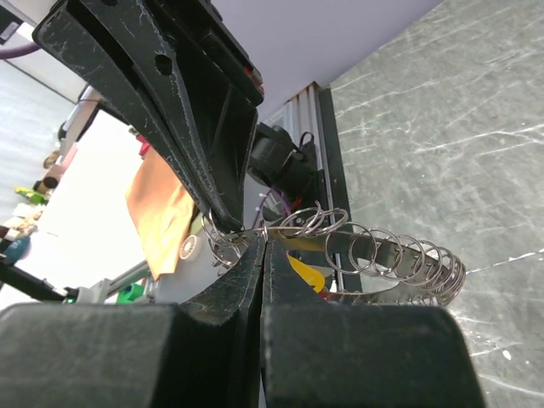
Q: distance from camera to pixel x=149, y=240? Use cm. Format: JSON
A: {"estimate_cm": 85.7}
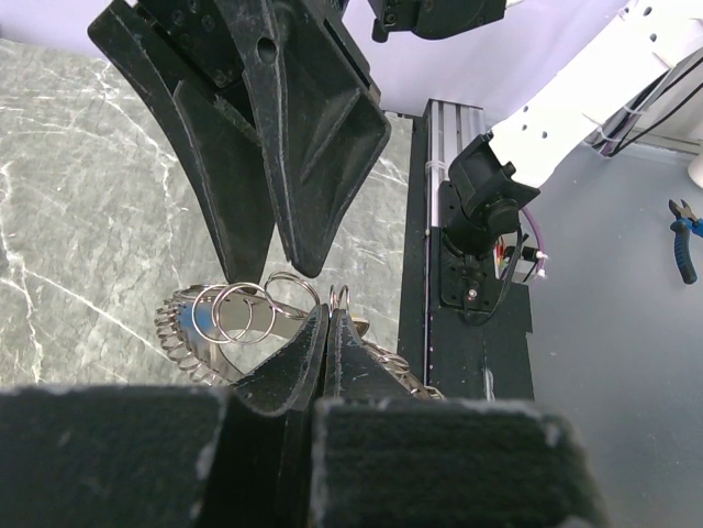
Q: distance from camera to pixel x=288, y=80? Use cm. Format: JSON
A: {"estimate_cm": 15.5}
